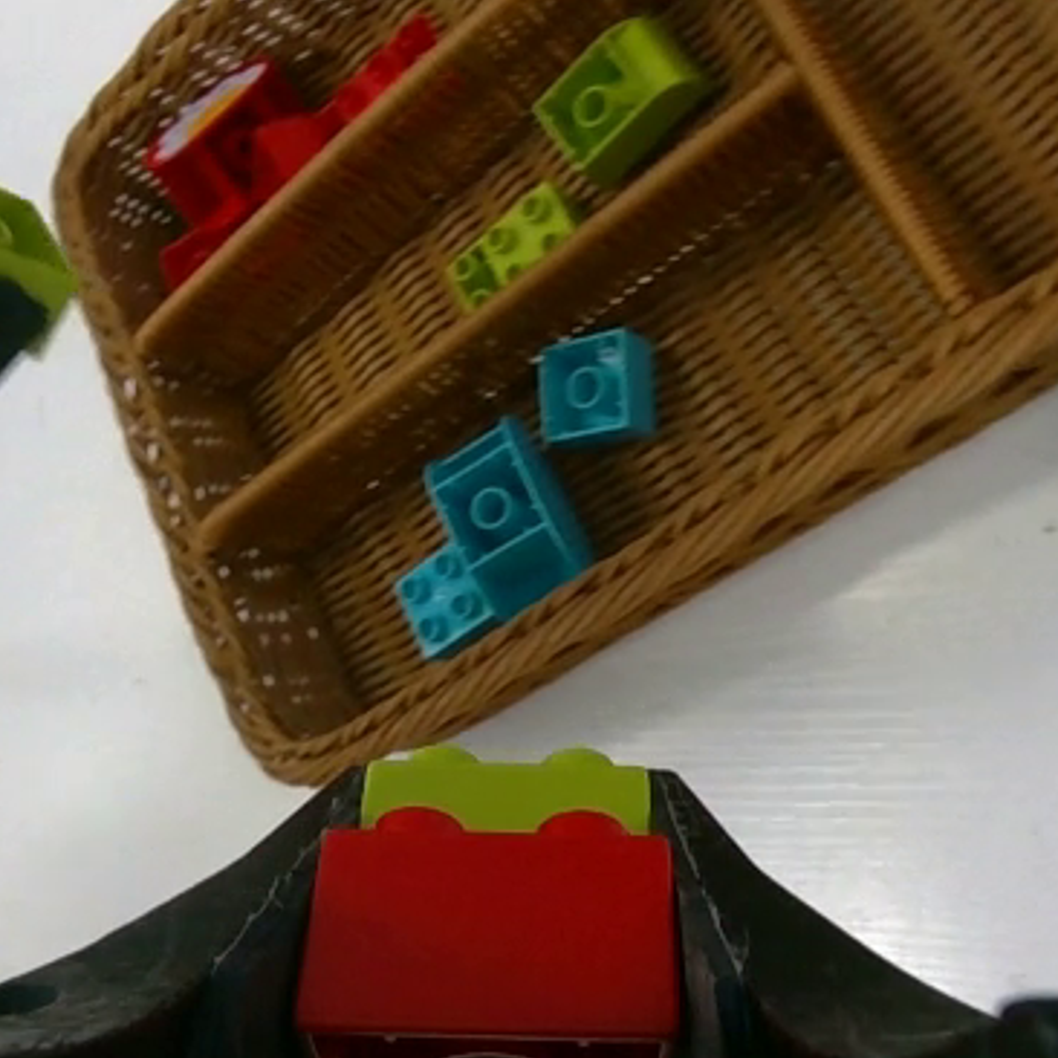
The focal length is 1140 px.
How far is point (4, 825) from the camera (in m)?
0.567
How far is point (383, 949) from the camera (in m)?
0.101
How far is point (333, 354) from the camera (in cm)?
44.7
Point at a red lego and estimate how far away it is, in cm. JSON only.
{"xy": [397, 47], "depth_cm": 39.6}
